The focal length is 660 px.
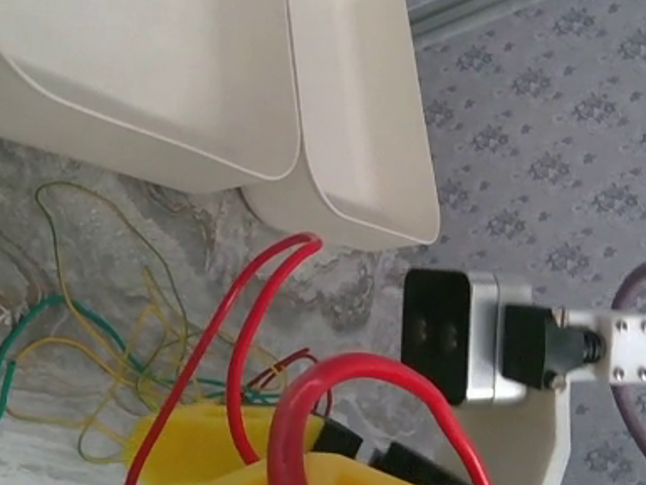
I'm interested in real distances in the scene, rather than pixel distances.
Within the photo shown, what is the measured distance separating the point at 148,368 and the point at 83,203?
0.110 m

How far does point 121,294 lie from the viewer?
40.4 centimetres

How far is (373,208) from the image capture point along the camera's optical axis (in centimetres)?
71.6

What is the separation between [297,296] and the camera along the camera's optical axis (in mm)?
574

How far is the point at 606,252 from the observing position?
776 millimetres

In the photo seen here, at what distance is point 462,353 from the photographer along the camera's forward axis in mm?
191

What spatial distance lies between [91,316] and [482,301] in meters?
0.265

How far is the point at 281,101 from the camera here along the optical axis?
487 mm

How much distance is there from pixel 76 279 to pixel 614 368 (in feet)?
0.963

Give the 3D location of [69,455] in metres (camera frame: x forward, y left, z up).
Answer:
(0.348, 0.137, -0.115)

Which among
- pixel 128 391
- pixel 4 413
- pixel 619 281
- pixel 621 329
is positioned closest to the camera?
pixel 621 329

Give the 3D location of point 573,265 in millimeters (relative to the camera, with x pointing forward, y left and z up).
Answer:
(793, -296, -28)

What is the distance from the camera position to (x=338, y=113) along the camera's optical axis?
0.712m

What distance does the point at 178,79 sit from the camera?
48.9cm

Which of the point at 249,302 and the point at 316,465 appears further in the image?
the point at 249,302

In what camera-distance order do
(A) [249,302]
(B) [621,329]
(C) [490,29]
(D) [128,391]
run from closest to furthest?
(B) [621,329], (D) [128,391], (A) [249,302], (C) [490,29]

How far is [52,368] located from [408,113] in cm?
48.7

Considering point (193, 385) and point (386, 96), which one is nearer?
point (193, 385)

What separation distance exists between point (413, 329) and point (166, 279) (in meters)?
0.266

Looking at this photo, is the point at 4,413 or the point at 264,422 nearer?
the point at 264,422

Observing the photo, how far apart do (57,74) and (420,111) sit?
41.8cm

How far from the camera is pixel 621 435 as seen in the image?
73.9 centimetres

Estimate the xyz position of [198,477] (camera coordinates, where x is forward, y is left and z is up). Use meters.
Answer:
(0.197, 0.038, -0.071)
